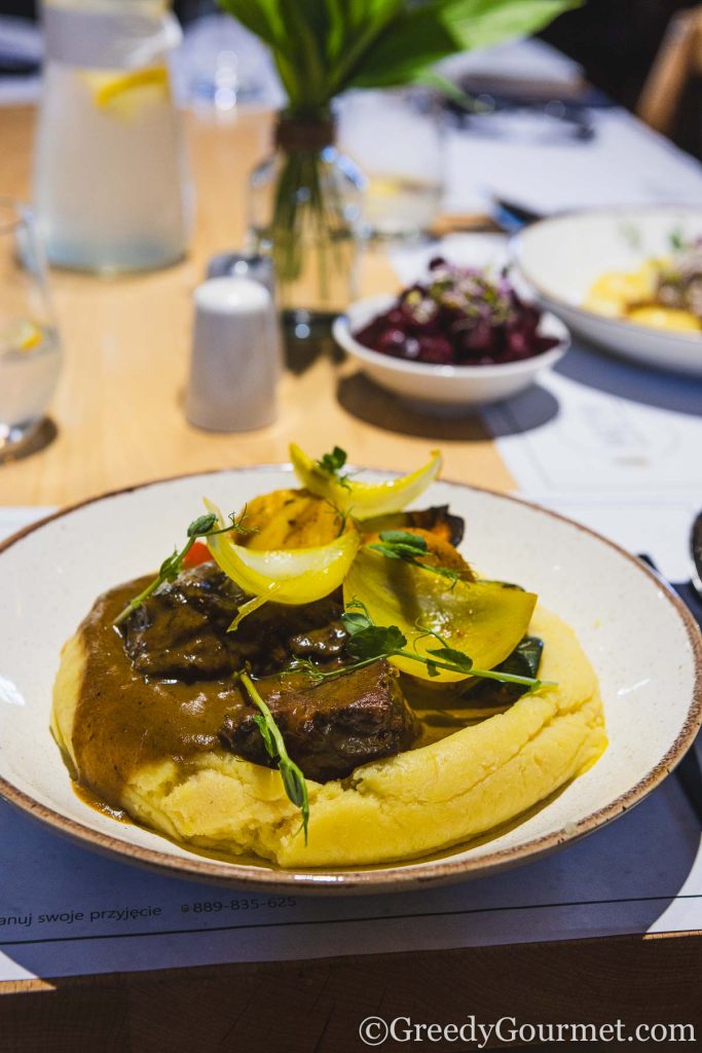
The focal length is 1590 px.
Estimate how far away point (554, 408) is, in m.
0.89
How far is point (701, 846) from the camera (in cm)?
57.0
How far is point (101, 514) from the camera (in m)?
0.66
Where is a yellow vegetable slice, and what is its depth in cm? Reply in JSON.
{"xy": [439, 612], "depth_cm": 57.8}
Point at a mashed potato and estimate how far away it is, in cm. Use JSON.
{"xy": [376, 790], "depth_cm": 54.0}
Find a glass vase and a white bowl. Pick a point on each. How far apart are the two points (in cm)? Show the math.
Glass vase: pixel (308, 223), depth ≈ 92.8 cm
White bowl: pixel (443, 376), depth ≈ 82.6 cm
Gap across the image ≈ 12.3 cm
Depth gap = 92.8 - 82.6 = 10.2 cm
Total distance = √(gap across the image² + depth gap²) = √(12.3² + 10.2²) = 16.0 cm
